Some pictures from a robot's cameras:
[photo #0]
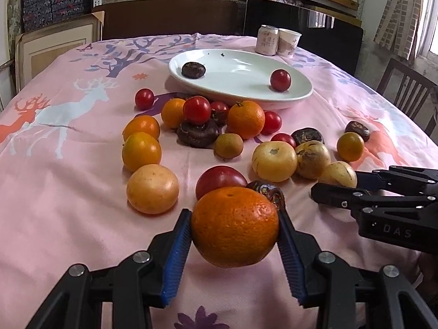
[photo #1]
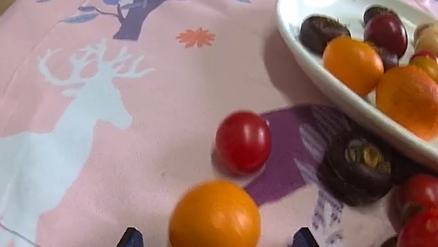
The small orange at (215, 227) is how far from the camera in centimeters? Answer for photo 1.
The depth is 9.7 cm.
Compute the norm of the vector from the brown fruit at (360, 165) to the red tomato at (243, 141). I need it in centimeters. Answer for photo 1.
roughly 5.9 cm
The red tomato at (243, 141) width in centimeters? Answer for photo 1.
I'd estimate 2.8 cm.
